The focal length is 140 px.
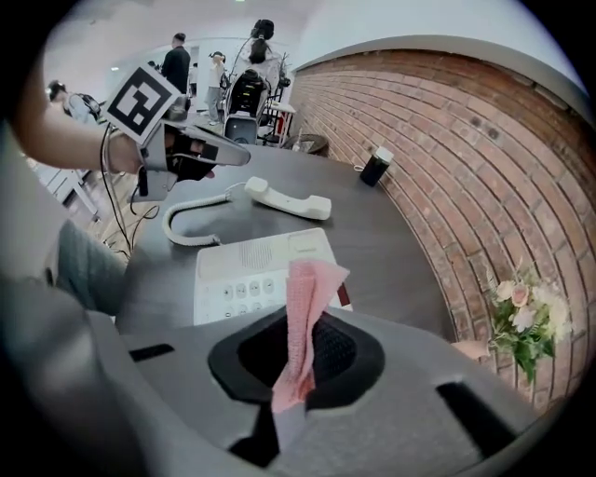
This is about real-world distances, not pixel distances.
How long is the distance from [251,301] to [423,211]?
1.971 ft

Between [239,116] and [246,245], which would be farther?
[239,116]

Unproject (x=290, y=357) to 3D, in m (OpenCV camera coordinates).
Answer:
(-0.007, 0.089, 0.083)

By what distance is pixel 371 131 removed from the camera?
630 mm

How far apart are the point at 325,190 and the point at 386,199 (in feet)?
1.00

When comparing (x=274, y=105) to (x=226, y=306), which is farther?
(x=274, y=105)

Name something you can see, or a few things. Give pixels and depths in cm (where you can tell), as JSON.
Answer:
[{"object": "phone", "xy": [255, 271], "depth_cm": 18.7}, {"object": "pink cloth", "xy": [306, 308], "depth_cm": 8.5}, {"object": "curly cord", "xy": [168, 224]}]

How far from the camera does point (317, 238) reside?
0.726 feet

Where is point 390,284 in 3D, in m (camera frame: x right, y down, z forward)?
(0.217, 0.119, 0.291)

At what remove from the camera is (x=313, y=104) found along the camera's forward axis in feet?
4.56

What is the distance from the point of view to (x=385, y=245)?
362mm

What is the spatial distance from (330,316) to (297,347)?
3.4cm

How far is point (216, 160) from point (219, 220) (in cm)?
14.3

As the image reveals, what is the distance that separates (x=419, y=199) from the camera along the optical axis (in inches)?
16.90

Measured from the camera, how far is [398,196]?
522 mm

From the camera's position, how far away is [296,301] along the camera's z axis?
3.29 inches

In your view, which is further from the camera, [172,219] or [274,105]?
[274,105]

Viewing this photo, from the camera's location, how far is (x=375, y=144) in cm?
61.3
